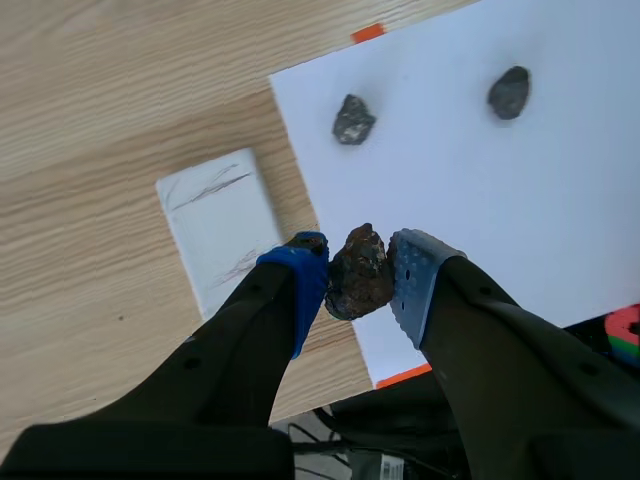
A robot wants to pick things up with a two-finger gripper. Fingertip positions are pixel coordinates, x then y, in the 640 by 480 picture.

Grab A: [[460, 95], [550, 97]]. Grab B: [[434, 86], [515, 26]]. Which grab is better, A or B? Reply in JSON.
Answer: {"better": "A", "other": "misses"}

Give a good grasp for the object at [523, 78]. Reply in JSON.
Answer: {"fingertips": [[470, 98], [541, 94]]}

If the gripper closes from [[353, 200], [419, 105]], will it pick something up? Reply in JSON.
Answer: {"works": false, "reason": "misses"}

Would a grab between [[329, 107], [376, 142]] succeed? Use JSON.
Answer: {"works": true}

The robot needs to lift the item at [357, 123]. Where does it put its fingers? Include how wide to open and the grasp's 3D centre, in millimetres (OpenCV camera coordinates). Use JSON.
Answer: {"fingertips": [[316, 118], [389, 133]], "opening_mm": 46, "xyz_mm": [18, -74, 240]}

